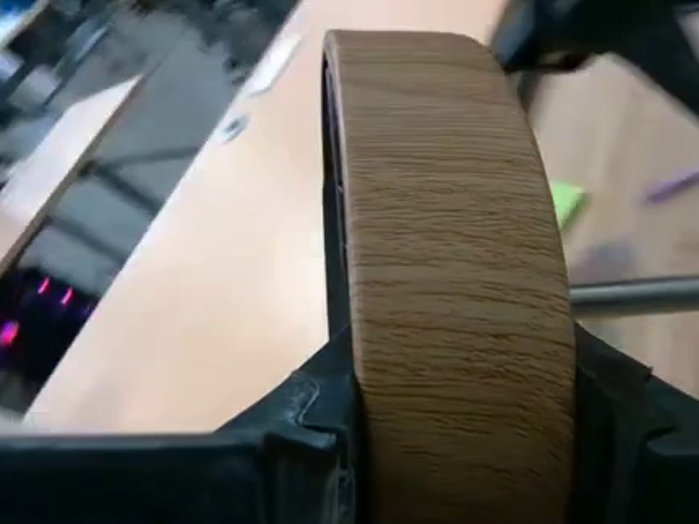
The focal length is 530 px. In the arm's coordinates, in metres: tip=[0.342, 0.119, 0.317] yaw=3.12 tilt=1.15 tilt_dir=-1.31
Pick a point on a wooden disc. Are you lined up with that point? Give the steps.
Wooden disc: at (458, 284)
Spot straight below the gripper: (465, 335)
Offset right in the image: about 0.014 m
Offset up in the image: about -0.011 m, after correcting for the viewing angle (in raw pixels, the point is above the landing spot)
Image right, in the arm's axes = (cos(yaw), sin(yaw)) = (cos(3.12), sin(3.12)) = (-1.000, 0.022)
Image up, in the arm's axes = (-sin(yaw), cos(yaw)) = (-0.022, -1.000)
Move = offset right * image right + offset up * image up = 0.014 * (-1.000, 0.022) + (-0.011) * (-0.022, -1.000) = (-0.014, 0.011) m
Goal = tip + move = (0.342, 0.119) + (-0.014, 0.011) = (0.328, 0.130) m
Length of the move = sqrt((-0.014)^2 + 0.011^2) = 0.018 m
Lined up (within 0.02 m)? 0.018 < 0.02, so yes
